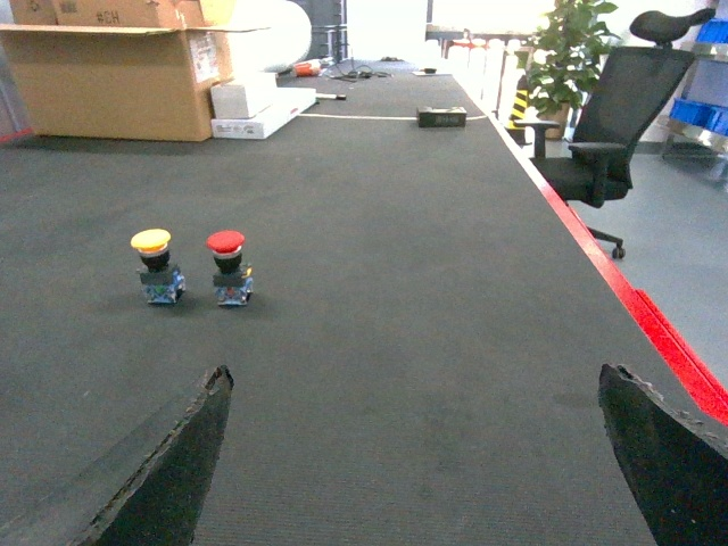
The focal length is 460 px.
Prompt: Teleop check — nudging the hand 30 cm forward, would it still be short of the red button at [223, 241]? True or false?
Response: true

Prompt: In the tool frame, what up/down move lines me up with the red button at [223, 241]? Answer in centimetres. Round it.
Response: down: 13 cm

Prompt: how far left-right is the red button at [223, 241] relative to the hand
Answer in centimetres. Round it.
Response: left: 17 cm

